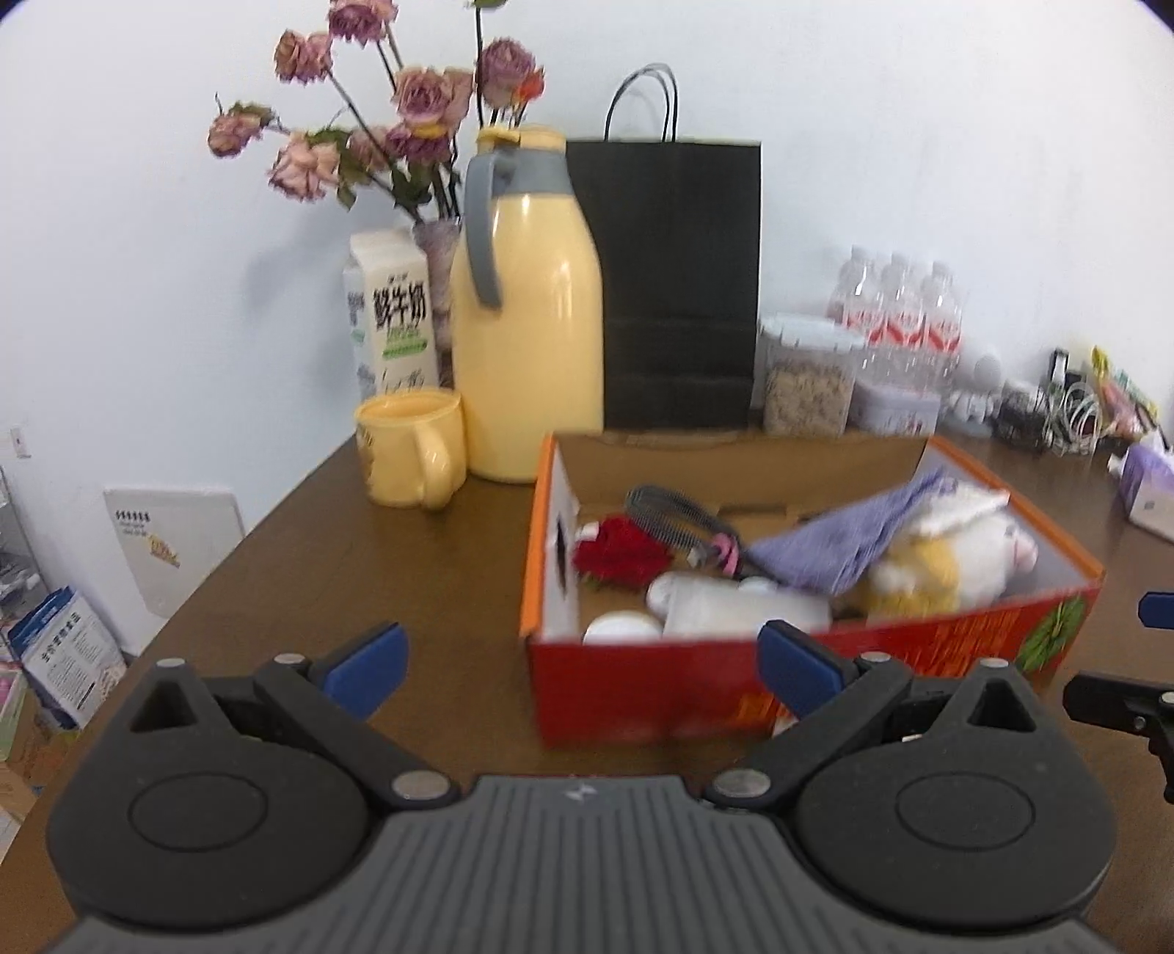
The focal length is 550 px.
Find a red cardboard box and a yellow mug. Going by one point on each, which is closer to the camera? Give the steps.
Red cardboard box: at (660, 693), depth ≈ 21.3 cm
Yellow mug: at (412, 456), depth ≈ 43.0 cm
Depths: 21.3 < 43.0
Closer: red cardboard box
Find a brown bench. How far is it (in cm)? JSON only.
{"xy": [353, 580], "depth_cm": 35.8}
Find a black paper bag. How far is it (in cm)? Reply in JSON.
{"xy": [672, 287], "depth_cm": 55.3}
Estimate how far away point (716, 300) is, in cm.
55.1
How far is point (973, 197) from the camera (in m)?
0.546
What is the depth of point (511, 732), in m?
0.246
